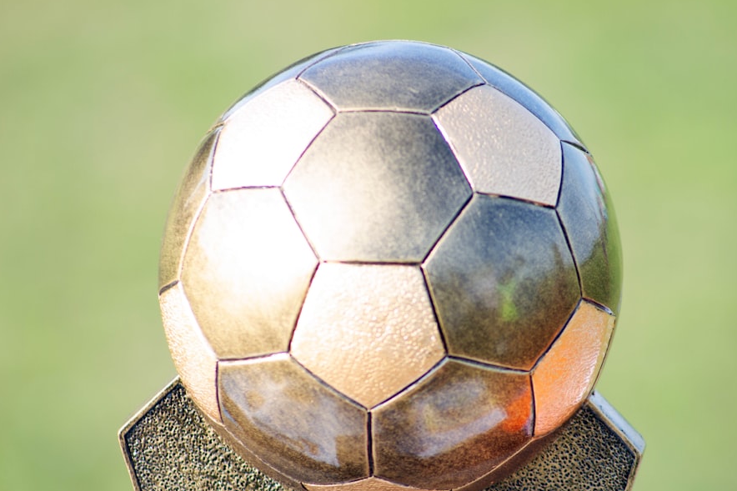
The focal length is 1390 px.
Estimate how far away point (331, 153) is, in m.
0.298
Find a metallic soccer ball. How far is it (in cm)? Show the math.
Position in the image: (389, 274)
Edge pixels: (276, 478), (506, 74)
Span in the image = √((506 - 276)² + (478 - 74)²) = 465 px
Actual span ≈ 10.0 cm
Distance from the camera = focal length × actual span / span in the image = 1390 × 10.0 / 465 = 29.9 cm
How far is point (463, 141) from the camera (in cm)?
30.1
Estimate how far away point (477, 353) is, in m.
0.294
